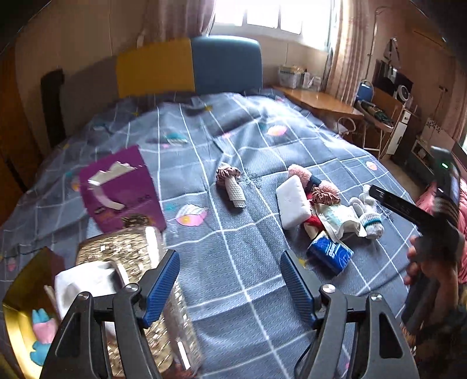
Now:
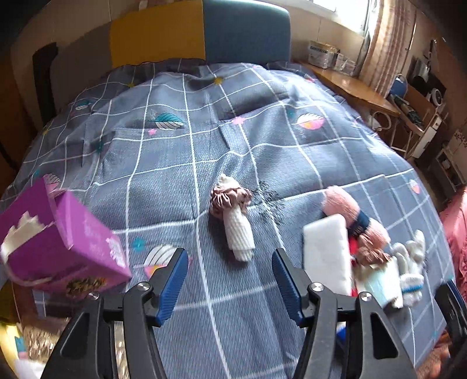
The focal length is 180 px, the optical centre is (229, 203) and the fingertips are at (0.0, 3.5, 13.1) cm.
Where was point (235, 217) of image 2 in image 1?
[232, 181]
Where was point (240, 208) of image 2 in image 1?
[234, 177]
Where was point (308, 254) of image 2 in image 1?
[280, 201]
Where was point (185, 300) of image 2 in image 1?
[206, 232]
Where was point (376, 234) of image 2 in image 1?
[325, 186]
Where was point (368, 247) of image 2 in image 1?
[319, 192]
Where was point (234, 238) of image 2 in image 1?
[233, 193]
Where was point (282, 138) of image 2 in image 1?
[257, 143]
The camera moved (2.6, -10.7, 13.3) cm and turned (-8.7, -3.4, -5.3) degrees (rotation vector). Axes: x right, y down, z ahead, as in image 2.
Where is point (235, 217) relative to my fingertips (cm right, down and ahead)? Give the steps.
Match in image 1: (232, 181)
Lens distortion: small
Corrected for the turn = (232, 181) rotated by (8.7, 3.4, 5.3) degrees = (246, 153)
Shift in y = 153 - 217 = -64 px
Pixels from centre = 153 - 203 = -50 px
Depth = (focal length × move down - pixels from centre × move ahead) / shift = (180 × (-10.7) - (-50) × 13.3) / (-64) = (-1926 - (-665)) / (-64) = -1261 / (-64) = 19.7 cm
Right of the camera = (x - centre x) × depth / focal length = (235 - 229) × 19.7 / 180 = 0.7 cm
Down from the camera = (y - centre y) × depth / focal length = (217 - 203) × 19.7 / 180 = 1.5 cm
From the fingertips = (right, down, depth) - fingertips = (0.7, 1.5, 19.7) - (0.0, 3.5, 13.1) = (0.7, -2.0, 6.6) cm
Between the fingers? no
